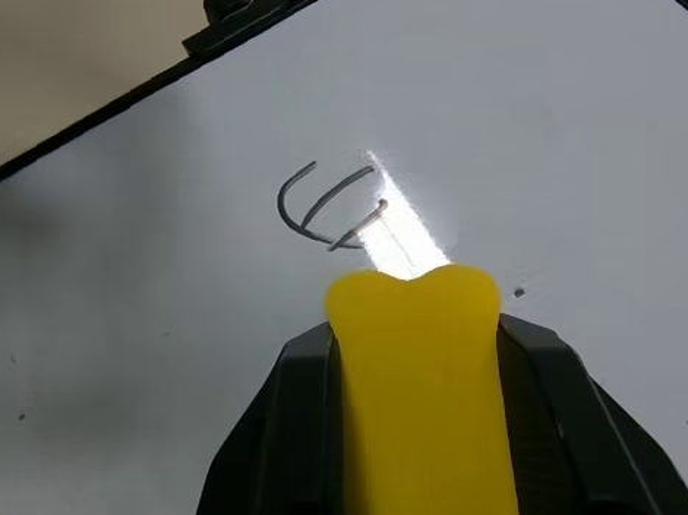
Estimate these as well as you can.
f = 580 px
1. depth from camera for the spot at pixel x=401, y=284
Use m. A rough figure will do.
I'd estimate 0.10 m.
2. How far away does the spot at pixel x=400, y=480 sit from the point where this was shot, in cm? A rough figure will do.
It's 8 cm away.
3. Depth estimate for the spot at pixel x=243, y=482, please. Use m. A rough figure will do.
0.06 m.
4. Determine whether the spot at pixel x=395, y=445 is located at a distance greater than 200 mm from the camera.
nope
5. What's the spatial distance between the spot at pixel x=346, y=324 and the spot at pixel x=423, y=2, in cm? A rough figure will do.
~11 cm
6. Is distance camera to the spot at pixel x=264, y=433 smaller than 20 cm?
yep
